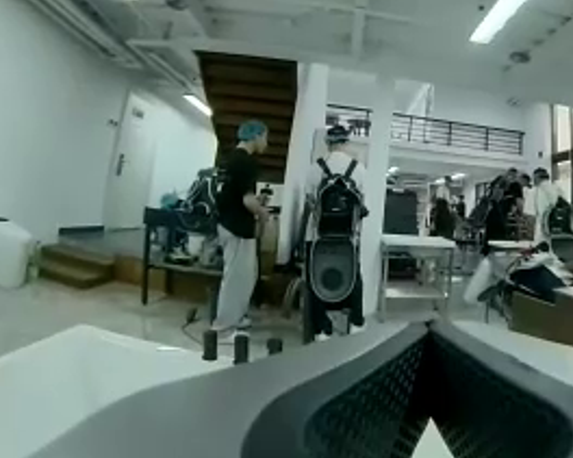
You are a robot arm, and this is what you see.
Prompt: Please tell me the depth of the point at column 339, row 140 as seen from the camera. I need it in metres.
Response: 2.48 meters.

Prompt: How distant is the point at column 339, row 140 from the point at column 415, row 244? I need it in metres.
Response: 1.27 meters.

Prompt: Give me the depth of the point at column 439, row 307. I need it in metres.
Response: 3.28 meters.

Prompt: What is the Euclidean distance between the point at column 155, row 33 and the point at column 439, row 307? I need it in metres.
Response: 4.41 meters.

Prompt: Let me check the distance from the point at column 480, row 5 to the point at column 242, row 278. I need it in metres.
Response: 2.92 meters.

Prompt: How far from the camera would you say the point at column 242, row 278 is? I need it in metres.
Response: 2.61 meters.

